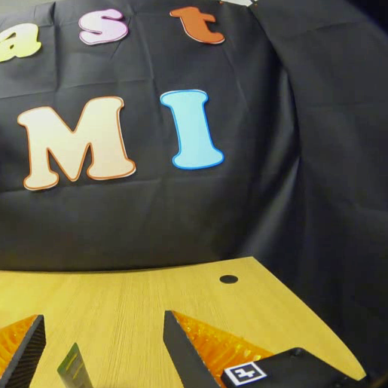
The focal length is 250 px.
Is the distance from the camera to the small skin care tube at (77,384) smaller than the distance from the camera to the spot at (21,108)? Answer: yep
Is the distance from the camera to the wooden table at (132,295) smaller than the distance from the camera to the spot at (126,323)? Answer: nope
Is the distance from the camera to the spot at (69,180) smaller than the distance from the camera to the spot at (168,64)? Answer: yep
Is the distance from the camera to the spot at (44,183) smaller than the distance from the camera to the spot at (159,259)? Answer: yep
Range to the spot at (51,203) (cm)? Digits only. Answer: 66.3
